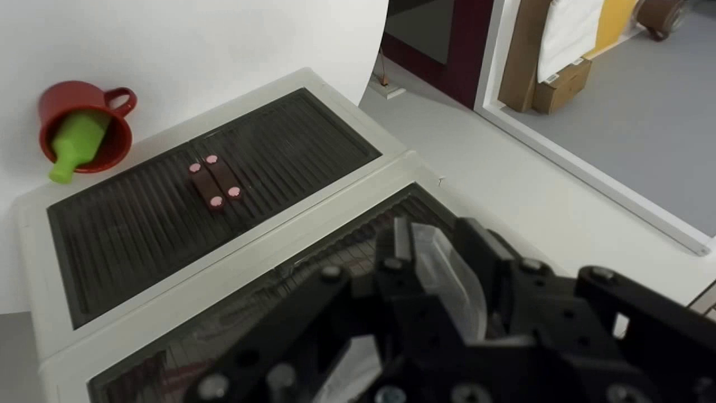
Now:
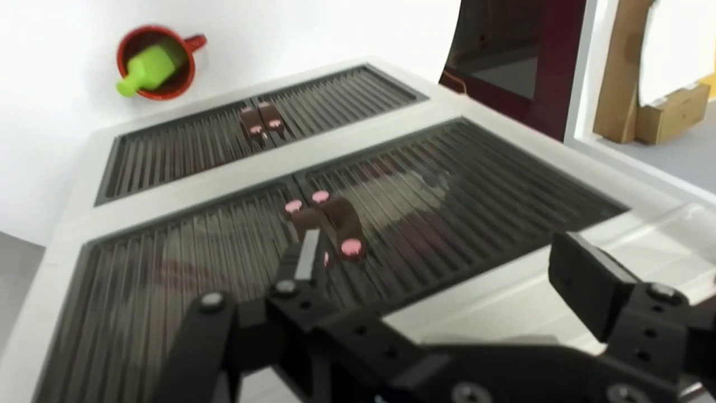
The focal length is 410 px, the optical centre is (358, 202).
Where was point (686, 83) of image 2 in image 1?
[573, 59]
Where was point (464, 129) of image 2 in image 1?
[419, 197]
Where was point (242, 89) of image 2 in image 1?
[177, 127]
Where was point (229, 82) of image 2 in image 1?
[160, 123]
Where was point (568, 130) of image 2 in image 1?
[478, 100]
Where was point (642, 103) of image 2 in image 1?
[539, 80]
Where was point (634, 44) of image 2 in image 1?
[536, 31]
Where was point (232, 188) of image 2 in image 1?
[216, 286]
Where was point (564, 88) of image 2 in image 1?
[474, 63]
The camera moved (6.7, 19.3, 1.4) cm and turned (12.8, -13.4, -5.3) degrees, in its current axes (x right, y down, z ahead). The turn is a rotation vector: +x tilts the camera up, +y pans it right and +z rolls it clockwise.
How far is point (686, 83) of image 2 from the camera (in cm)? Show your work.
Same point in image 1: (573, 59)
Lens distortion: small
Corrected for the turn = (573, 59) rotated by (-12.8, 13.4, 5.3) degrees = (710, 168)
Parallax in y = 168 - 83 = 85 px
Pixels from centre = 168 - 202 = -34 px
Depth = (focal length * move down - pixels from centre * move ahead) / parallax = (410 * 19.3 - (-34) * 1.4) / 85 = (7913 - (-47.6)) / 85 = 7960.6 / 85 = 93.7 cm
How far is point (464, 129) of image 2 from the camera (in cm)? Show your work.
Same point in image 1: (419, 197)
Lens distortion: small
Corrected for the turn = (419, 197) rotated by (-12.8, 13.4, 5.3) degrees = (521, 304)
Parallax in y = 304 - 129 = 175 px
Pixels from centre = 304 - 202 = 102 px
Depth = (focal length * move down - pixels from centre * move ahead) / parallax = (410 * 19.3 - 102 * 1.4) / 175 = (7913 - 142.8) / 175 = 7770.2 / 175 = 44.4 cm
